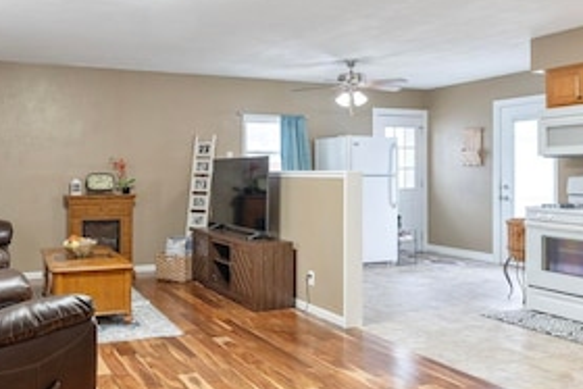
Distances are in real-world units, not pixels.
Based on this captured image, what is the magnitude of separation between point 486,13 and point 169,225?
164 inches

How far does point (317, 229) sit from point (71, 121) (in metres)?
3.33

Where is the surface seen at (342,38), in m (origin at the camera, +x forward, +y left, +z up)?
(5.33, -0.42, 1.46)

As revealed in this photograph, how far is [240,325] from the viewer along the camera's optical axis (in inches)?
177

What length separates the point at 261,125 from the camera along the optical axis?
7.61 m

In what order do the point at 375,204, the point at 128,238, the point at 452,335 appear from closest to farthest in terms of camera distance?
the point at 452,335 < the point at 128,238 < the point at 375,204

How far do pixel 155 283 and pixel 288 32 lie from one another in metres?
3.02

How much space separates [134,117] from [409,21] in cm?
340

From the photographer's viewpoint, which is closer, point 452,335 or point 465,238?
point 452,335

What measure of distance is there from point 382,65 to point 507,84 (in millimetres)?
2032

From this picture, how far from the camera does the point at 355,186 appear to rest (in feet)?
14.8

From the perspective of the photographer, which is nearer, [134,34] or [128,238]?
[134,34]

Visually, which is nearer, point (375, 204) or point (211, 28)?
point (211, 28)

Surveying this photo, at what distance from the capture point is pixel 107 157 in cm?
649

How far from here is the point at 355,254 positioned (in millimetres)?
4570

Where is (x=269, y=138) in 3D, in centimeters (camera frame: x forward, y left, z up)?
(768, 35, 78)

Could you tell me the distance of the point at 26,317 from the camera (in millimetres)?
2155

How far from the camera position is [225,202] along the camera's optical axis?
5845 millimetres

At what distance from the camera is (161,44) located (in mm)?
5319

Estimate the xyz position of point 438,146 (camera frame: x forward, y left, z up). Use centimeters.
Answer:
(889, -208, 74)

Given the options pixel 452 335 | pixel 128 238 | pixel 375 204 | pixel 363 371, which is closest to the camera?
pixel 363 371

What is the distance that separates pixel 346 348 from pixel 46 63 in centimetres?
452

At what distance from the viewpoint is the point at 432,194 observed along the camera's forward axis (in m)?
9.04
